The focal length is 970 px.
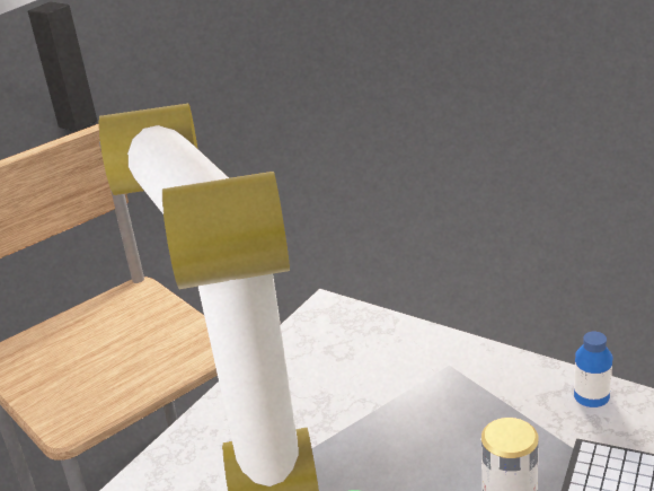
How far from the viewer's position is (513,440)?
1103 millimetres

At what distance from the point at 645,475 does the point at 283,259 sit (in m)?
0.607

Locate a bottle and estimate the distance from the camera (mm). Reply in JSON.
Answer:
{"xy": [593, 371], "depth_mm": 1280}

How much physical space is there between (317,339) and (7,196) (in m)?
0.823

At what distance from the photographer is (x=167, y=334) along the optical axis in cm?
206.9

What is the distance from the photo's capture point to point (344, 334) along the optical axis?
1.510 metres

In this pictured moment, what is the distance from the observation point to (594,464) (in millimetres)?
1201

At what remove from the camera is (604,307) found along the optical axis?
2.751 metres

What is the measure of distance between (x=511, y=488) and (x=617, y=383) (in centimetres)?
32.0

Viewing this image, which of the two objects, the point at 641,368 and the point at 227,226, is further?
the point at 641,368

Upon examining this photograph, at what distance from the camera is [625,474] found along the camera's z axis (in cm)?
118.0

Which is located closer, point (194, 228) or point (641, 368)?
point (194, 228)

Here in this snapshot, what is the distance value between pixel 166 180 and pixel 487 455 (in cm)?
48.5

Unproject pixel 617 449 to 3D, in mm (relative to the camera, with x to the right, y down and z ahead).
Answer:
(369, 260, 1217)

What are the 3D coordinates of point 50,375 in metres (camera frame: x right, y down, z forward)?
(-0.560, 0.263, 1.991)

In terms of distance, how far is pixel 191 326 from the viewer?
2084 mm

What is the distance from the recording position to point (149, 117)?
1.076 metres

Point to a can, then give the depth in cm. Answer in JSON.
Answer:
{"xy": [510, 471], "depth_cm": 109.8}
